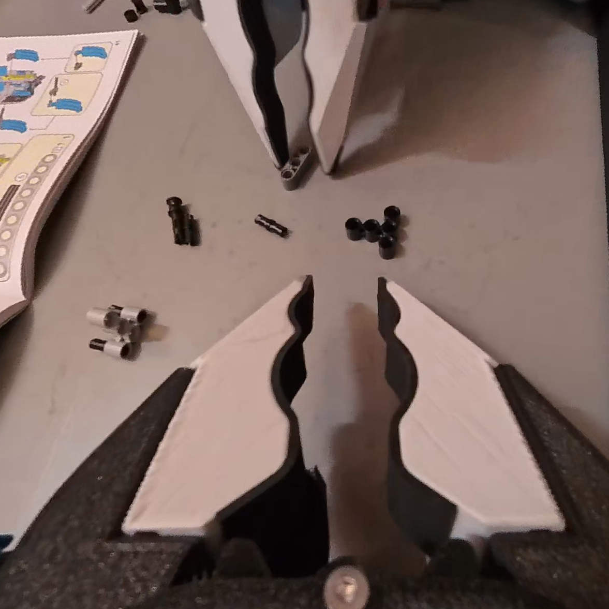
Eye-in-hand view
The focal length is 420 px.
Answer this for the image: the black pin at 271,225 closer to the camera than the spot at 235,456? No.
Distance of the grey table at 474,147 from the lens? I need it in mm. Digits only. 199
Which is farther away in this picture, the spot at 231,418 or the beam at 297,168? beam at 297,168
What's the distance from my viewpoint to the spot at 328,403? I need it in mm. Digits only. 162
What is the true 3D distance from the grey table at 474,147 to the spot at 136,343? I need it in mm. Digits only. 182
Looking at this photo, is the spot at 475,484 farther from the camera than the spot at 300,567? No.
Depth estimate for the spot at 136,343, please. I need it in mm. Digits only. 191
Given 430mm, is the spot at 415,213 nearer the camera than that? Yes.
